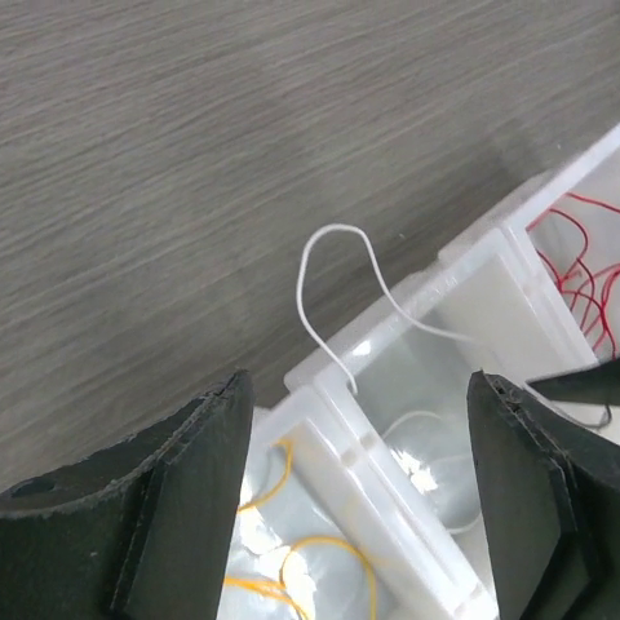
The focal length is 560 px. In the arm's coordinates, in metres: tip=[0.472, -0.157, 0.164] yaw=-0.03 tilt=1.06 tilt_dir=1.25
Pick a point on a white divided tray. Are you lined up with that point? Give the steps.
White divided tray: at (380, 487)
Where the gripper would land, going straight down: (232, 378)
Error right in the image: about 0.044 m
Error up in the image: about -0.045 m
Image right, in the arm's axes = (cos(yaw), sin(yaw)) = (cos(-0.03), sin(-0.03)) = (1.000, -0.030)
Image up, in the arm's axes = (-sin(yaw), cos(yaw)) = (0.030, 1.000)
Move = error right * image right + error up * image up = 0.044 * (1.000, -0.030) + (-0.045) * (0.030, 1.000) = (0.043, -0.046) m
Target = tip + move = (0.472, -0.157) + (0.043, -0.046) = (0.515, -0.203) m
Length of the move = sqrt(0.043^2 + (-0.046)^2) = 0.063 m
Lined up (within 0.02 m)? 0.063 >= 0.02, so no
